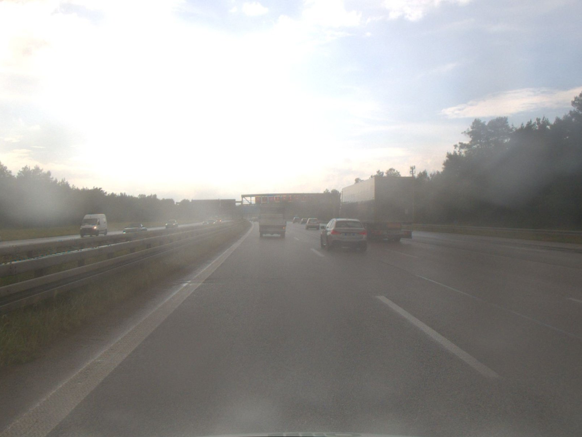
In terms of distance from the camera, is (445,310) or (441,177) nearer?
(445,310)

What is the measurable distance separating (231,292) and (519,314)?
516 centimetres

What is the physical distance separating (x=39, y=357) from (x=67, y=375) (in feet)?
2.30

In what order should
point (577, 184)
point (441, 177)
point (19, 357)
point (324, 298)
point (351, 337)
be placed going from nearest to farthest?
point (19, 357) < point (351, 337) < point (324, 298) < point (441, 177) < point (577, 184)

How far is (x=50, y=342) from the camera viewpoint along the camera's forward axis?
6.69 m

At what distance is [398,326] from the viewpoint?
7.89 metres

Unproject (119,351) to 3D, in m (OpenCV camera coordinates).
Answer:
(-1.85, 1.37, 6.33)

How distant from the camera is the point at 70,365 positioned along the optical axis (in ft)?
19.0

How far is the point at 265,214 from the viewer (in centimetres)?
4493

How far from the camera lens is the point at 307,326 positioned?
312 inches

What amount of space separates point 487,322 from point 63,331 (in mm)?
5692

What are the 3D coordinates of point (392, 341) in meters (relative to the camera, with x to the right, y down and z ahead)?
(1.20, 1.39, 7.00)

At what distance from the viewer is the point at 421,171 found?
3616cm

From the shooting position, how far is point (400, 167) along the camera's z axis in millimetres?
36157

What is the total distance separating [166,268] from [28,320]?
25.2 ft

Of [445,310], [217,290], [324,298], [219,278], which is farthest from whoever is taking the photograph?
[219,278]

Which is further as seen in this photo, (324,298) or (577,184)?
(577,184)

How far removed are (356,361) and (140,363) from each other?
2.20 meters

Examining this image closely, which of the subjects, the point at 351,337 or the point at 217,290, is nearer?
the point at 351,337

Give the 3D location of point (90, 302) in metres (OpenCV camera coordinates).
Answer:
(-3.03, 1.20, 8.85)

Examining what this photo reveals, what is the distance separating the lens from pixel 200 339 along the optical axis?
22.9ft

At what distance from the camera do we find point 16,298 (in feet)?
23.0

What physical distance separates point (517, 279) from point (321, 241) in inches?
470
